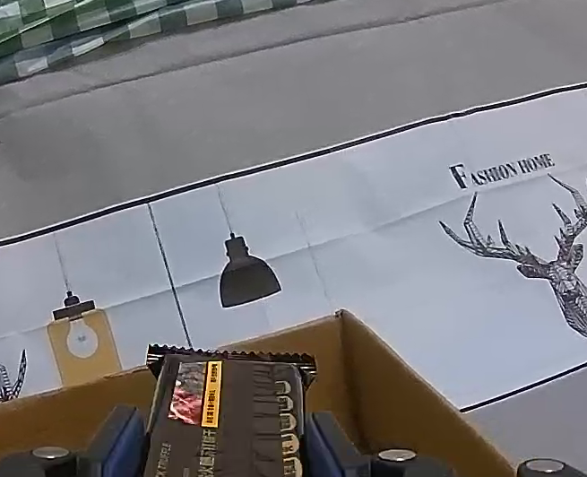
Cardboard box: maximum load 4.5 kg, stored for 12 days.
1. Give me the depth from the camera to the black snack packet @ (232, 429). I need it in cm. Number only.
12.7
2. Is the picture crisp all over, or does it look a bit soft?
It looks a bit soft, with the fine print on the packet hard to read.
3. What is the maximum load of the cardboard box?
4.5 kg
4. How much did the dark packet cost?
I can't tell its price from the photo.
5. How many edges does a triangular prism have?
A triangular prism has nine edges.
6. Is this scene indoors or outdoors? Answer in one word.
Indoors
